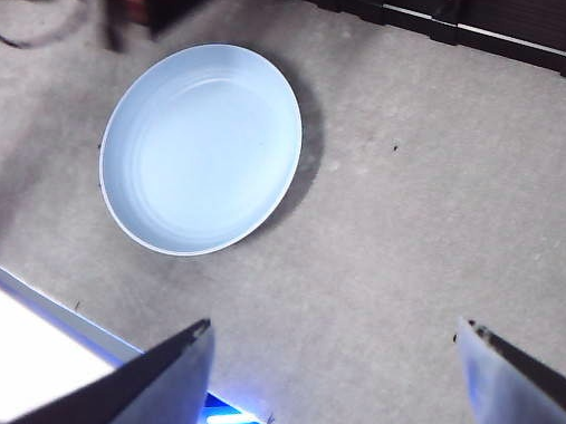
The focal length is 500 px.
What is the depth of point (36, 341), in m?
0.484
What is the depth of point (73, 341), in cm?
47.5
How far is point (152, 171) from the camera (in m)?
0.483
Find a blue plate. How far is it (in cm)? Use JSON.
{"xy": [202, 148], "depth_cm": 47.7}
